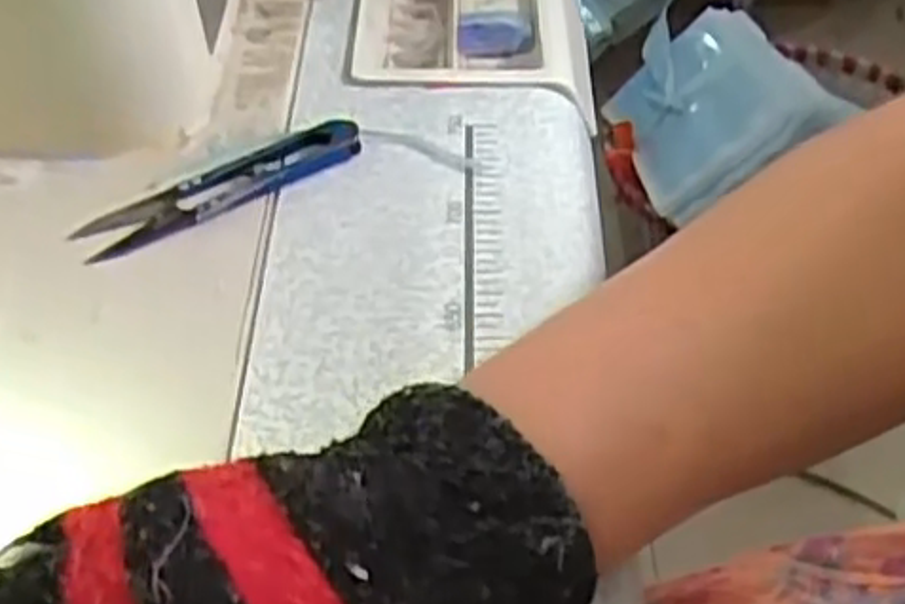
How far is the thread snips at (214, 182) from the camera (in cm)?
38.6
